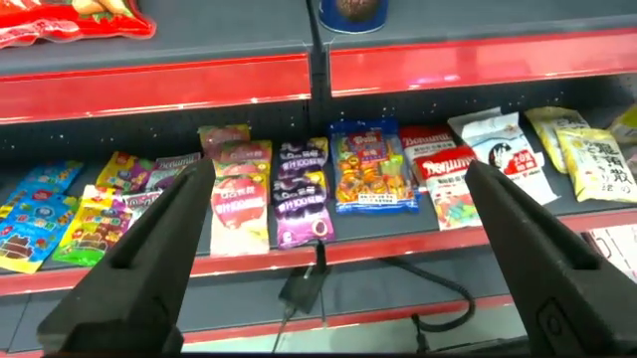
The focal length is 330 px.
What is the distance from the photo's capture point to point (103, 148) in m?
0.734

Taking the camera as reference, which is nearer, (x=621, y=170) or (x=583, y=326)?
(x=583, y=326)

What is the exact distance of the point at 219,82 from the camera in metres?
0.291

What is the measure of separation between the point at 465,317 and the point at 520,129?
0.560m

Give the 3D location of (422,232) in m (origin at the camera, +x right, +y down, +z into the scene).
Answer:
(0.203, 0.090, 0.636)

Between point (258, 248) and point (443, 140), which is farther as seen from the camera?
point (443, 140)

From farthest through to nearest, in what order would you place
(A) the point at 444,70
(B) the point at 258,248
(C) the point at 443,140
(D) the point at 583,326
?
(C) the point at 443,140 → (B) the point at 258,248 → (A) the point at 444,70 → (D) the point at 583,326

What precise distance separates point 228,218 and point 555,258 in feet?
1.970

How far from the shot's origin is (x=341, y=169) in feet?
2.223

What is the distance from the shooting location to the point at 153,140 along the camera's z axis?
737mm

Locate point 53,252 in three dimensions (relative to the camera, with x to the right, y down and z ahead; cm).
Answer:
(-54.3, 13.5, 66.5)

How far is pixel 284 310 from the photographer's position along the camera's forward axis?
35.92 inches

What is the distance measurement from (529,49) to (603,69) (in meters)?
0.084

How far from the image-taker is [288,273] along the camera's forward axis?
3.147 ft

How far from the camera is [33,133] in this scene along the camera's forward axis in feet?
2.262

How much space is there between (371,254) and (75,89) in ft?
1.742

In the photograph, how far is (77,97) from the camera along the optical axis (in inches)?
11.53

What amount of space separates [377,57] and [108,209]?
0.632 metres

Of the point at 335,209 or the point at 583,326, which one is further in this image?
the point at 335,209

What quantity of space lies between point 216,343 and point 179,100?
0.858 meters

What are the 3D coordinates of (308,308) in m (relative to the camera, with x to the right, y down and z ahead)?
(-0.029, 0.343, 0.911)

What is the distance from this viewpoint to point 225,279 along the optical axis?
948 millimetres

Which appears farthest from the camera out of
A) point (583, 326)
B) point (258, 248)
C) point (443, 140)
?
point (443, 140)
